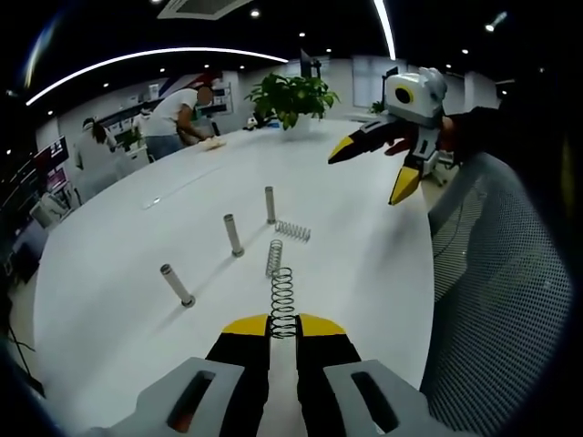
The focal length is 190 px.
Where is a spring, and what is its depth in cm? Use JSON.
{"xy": [288, 229], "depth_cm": 27.7}
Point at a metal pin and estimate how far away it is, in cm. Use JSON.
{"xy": [187, 299], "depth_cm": 17.6}
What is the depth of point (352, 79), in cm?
400.5
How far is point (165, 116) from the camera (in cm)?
112.1
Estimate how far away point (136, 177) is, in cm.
66.4
